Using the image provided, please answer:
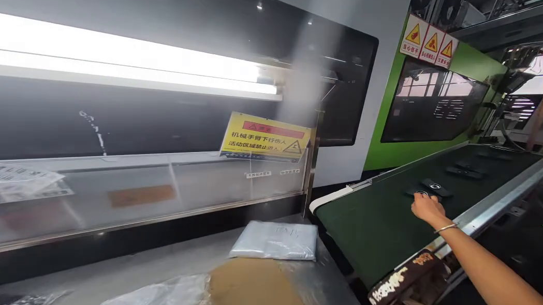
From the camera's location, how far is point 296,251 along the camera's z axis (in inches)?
25.79

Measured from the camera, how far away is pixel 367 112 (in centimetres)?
66.8

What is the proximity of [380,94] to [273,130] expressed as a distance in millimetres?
538

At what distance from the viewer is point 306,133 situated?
64.9 centimetres

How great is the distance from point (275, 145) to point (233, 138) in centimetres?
14.3

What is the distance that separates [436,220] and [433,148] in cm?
90.0

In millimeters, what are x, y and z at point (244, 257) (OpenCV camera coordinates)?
(-87, 522, 713)

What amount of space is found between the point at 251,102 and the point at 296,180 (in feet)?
1.760

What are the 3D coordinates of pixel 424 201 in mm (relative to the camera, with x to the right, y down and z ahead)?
(399, 181, 349)

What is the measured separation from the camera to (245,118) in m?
0.592

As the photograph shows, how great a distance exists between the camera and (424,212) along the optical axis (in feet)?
1.077

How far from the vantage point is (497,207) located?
1.139 feet

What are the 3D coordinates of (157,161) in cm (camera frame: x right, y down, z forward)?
(-32.6, 3.3, 64.4)

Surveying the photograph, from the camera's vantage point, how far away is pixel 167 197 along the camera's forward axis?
2.363ft

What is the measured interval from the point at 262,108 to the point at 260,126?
26.7 centimetres

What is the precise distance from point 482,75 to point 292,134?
57.70 inches

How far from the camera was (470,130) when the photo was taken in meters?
0.959

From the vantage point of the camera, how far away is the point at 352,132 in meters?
0.716
